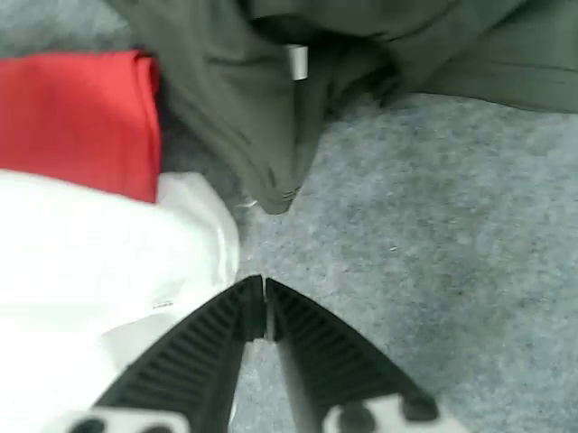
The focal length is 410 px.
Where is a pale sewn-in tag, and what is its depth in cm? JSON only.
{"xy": [297, 61], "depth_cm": 17.3}
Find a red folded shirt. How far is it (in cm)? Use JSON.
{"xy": [77, 118], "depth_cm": 18.1}
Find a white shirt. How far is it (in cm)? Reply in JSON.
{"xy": [91, 262], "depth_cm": 15.2}
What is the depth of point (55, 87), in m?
0.181
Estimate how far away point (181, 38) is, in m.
0.167
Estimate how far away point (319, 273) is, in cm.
23.5
